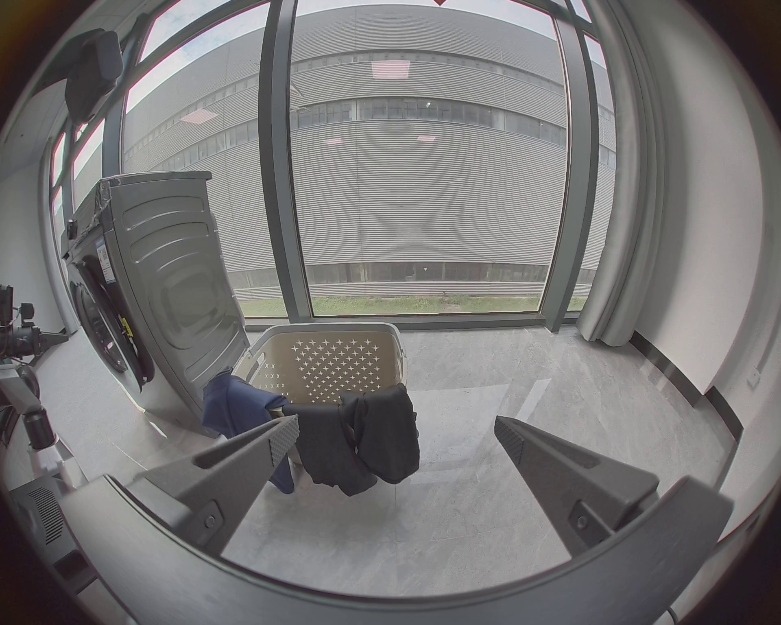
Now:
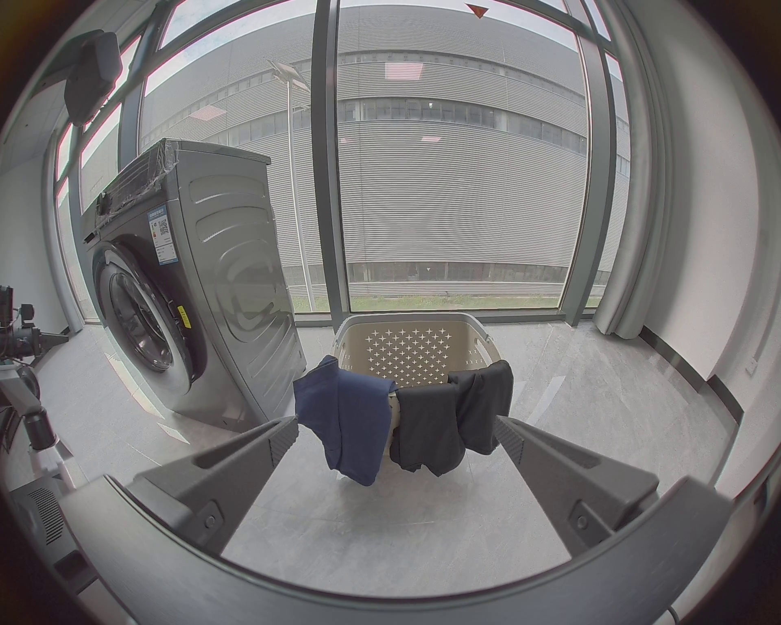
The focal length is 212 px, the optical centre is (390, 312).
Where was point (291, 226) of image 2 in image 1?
[251, 233]
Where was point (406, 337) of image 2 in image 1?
[331, 347]
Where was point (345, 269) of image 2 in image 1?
[305, 274]
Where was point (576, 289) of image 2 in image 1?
[556, 291]
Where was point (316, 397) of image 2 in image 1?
[211, 405]
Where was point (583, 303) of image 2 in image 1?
[564, 306]
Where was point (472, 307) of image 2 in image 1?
[439, 311]
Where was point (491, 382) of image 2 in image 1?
[376, 409]
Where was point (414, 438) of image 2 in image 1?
[310, 455]
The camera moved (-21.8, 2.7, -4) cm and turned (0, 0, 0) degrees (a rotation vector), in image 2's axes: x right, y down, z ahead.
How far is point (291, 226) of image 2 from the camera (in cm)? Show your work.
Match in image 1: (251, 233)
Lens distortion: too large to triangulate
Estimated depth ≈ 98.5 cm
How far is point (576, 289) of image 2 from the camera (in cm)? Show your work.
Match in image 1: (556, 291)
Lens distortion: too large to triangulate
Estimated depth ≈ 108.2 cm
